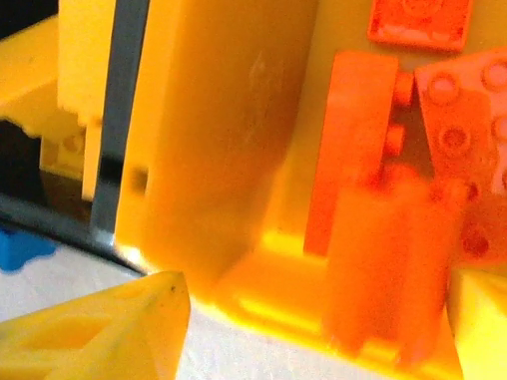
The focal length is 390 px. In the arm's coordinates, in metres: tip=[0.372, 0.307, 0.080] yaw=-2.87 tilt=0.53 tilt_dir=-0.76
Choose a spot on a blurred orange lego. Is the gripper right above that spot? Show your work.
Blurred orange lego: at (391, 270)
Spot straight below the gripper: (317, 290)
Error right in the picture: about 0.019 m
Error up in the picture: about 0.007 m
Picture right, in the arm's axes = (cos(yaw), sin(yaw)) = (cos(-2.87), sin(-2.87)) = (-0.963, -0.268)
Picture up, in the arm's axes = (-sin(yaw), cos(yaw)) = (0.268, -0.963)
Move = error right * picture right + error up * picture up = 0.019 * (-0.963, -0.268) + 0.007 * (0.268, -0.963) = (-0.016, -0.012) m
New position = tip + move = (0.372, 0.307) + (-0.016, -0.012) = (0.356, 0.295) m
Distance to move = sqrt((-0.016)^2 + (-0.012)^2) = 0.02000 m
Lined up (within 0.02 m)? 0.02000 >= 0.02, so no
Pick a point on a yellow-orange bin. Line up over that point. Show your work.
Yellow-orange bin: at (226, 102)
Spot straight below the gripper: (317, 290)
Error right in the picture: about -0.026 m
Error up in the picture: about 0.047 m
Picture right, in the arm's axes = (cos(yaw), sin(yaw)) = (cos(-2.87), sin(-2.87)) = (-0.963, -0.268)
Picture up, in the arm's axes = (-sin(yaw), cos(yaw)) = (0.268, -0.963)
Move = error right * picture right + error up * picture up = -0.026 * (-0.963, -0.268) + 0.047 * (0.268, -0.963) = (0.038, -0.038) m
New position = tip + move = (0.372, 0.307) + (0.038, -0.038) = (0.410, 0.269) m
Distance to move = sqrt(0.038^2 + (-0.038)^2) = 0.054 m
Lined up already (within 0.02 m)? 0.054 >= 0.02, so no
